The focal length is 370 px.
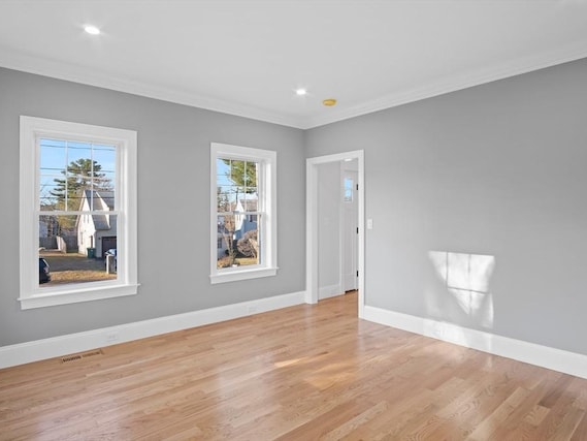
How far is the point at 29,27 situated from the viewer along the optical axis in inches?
112

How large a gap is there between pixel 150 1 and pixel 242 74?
1.38m

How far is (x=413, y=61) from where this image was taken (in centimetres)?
350

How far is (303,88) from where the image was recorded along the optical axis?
166 inches

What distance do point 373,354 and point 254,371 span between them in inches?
47.2

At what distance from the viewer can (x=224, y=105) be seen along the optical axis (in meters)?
4.72

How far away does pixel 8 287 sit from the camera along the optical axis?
3.34 meters

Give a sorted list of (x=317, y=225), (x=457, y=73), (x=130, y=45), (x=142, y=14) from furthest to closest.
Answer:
1. (x=317, y=225)
2. (x=457, y=73)
3. (x=130, y=45)
4. (x=142, y=14)

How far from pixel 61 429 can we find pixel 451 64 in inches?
169

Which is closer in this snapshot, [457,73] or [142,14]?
[142,14]

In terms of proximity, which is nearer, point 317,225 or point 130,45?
point 130,45

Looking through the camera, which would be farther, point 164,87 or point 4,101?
point 164,87

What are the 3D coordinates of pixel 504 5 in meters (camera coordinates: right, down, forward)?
(1.45, -1.47, 2.57)

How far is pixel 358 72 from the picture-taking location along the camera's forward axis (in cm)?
376

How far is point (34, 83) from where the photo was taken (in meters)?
3.46

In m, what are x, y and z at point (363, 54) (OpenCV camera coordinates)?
(0.63, -1.48, 3.33)

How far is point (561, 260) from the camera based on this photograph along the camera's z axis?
327 centimetres

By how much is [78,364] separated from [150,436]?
1.55 m

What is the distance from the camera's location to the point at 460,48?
3.22 metres

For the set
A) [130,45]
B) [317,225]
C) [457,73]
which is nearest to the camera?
[130,45]

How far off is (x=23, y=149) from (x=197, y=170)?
5.73 feet

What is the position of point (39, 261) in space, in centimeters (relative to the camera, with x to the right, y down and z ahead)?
(-248, 40, 362)

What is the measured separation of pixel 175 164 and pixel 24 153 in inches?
57.6
